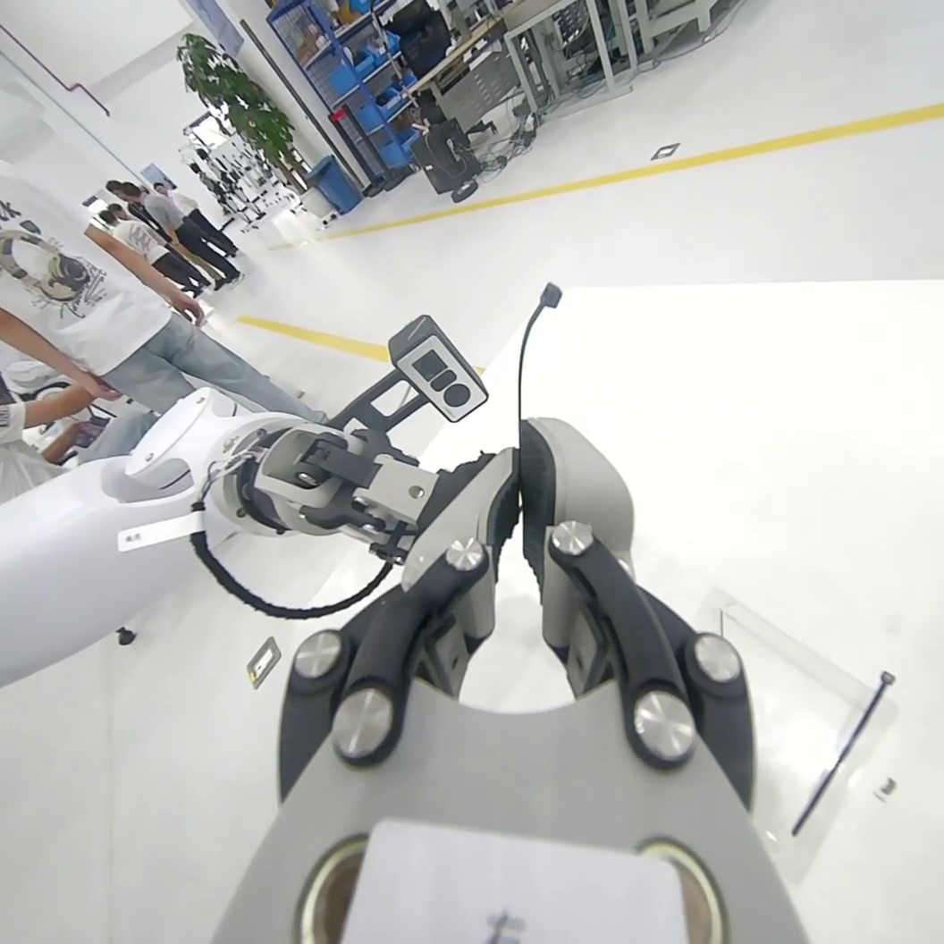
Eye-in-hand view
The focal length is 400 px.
Would turning the camera left swing it away from or toward the leafy plant? Answer: Toward.
If the photo were mistakenly rotated 180 degrees and then flipped top-to-bottom, which side of centre would the leafy plant be on, left or right? Answer: Right.
